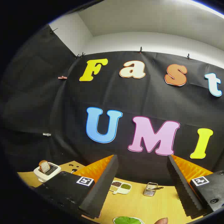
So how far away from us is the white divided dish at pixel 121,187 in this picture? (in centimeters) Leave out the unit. 53.4
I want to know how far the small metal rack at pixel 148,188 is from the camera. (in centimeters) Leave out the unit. 44.6
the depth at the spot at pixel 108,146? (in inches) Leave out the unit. 30.2
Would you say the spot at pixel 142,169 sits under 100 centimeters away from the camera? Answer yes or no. yes
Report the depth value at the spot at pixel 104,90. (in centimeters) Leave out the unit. 87.6
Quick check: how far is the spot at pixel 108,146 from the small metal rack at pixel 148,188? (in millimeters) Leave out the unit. 461
